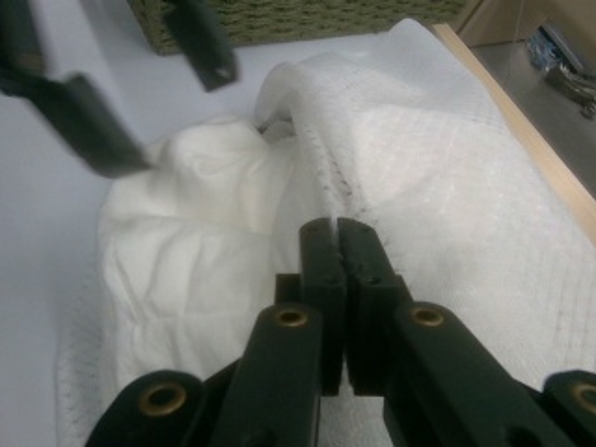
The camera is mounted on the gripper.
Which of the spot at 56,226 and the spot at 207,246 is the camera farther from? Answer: In this photo, of the spot at 56,226 and the spot at 207,246, the more distant one is the spot at 56,226.
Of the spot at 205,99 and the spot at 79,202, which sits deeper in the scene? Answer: Of the spot at 205,99 and the spot at 79,202, the camera is farther from the spot at 205,99.
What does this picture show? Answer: Dark gripper fingers are held over crumpled white fabric on a pale surface, with part of a green woven object behind it.
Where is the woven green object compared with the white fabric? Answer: It is behind the white fabric, at the top of the picture.
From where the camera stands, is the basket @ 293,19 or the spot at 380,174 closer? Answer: For the basket @ 293,19 versus the spot at 380,174, closer to the camera is the spot at 380,174.
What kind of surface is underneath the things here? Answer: It is a smooth, pale surface with a light wood-coloured edge on the right.
